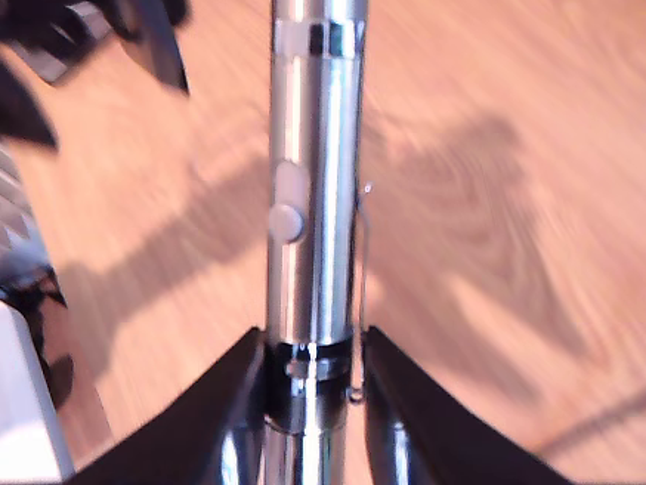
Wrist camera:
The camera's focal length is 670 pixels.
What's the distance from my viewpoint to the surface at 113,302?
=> About 51 cm.
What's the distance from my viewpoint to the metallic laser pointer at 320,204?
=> About 11 cm.
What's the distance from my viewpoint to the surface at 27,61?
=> About 64 cm.
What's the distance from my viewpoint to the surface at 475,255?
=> About 44 cm.
